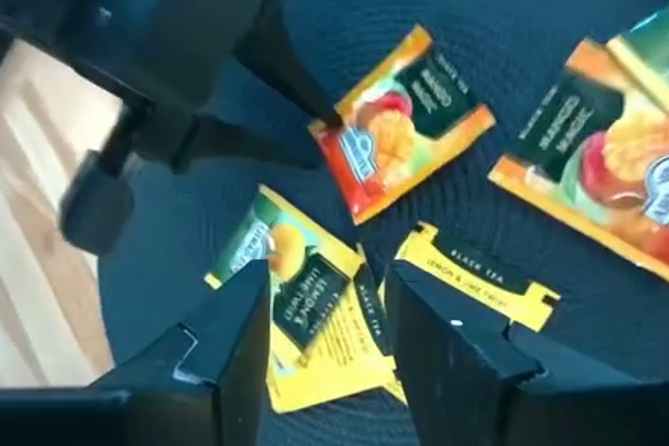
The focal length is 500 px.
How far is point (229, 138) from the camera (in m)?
0.227
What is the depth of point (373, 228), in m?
0.238
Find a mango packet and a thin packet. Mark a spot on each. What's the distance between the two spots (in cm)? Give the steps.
Mango packet: at (416, 116), depth ~ 23.2 cm
Thin packet: at (314, 264), depth ~ 24.9 cm
Difference in the image plane ~ 8.6 cm
Depth difference = 24.9 - 23.2 = 1.7 cm
Distance = sqrt(difference in the image plane**2 + depth difference**2) = sqrt(8.6**2 + 1.7**2) = 8.8 cm
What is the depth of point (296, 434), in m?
0.248
